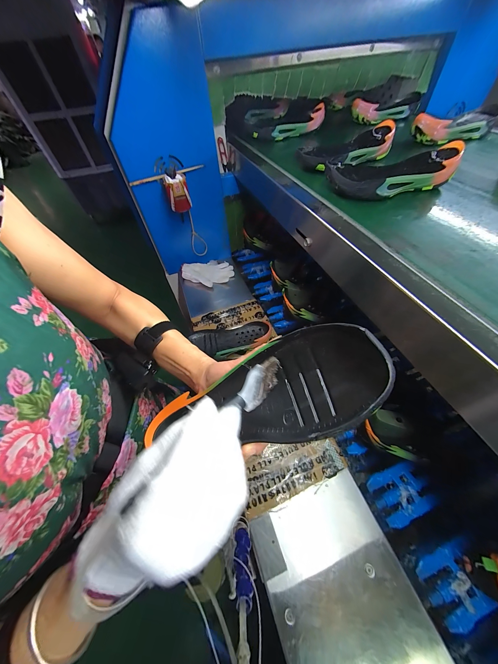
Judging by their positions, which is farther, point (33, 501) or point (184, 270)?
point (184, 270)

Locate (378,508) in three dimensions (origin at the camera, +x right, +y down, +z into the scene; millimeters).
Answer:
(273, 372, 473)

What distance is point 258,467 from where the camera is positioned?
497mm

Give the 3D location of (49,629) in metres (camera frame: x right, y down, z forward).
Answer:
(-0.149, 0.223, 0.168)

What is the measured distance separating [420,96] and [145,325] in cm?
113.0

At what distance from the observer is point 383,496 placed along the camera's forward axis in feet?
1.590

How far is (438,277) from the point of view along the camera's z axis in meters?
0.291

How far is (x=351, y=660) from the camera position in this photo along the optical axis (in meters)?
0.347

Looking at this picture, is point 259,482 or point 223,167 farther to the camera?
point 223,167

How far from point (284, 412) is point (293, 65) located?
3.035ft

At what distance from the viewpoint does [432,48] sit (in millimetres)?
677

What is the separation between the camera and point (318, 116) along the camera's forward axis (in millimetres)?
685

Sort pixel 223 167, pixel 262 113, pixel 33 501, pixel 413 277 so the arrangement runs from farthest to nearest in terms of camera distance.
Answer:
pixel 262 113
pixel 223 167
pixel 413 277
pixel 33 501

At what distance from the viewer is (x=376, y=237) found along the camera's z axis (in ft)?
1.154

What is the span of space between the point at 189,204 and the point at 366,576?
97.6cm

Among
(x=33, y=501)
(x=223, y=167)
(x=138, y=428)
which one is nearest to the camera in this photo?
(x=33, y=501)

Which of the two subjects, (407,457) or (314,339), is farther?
(407,457)

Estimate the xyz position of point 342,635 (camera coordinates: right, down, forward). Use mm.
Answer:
(150, 484, 359)

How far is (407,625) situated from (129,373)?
0.597 m

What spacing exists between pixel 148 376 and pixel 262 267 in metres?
0.749

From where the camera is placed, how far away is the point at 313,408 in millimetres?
199

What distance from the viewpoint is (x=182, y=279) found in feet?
2.939

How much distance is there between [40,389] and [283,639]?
0.526 m
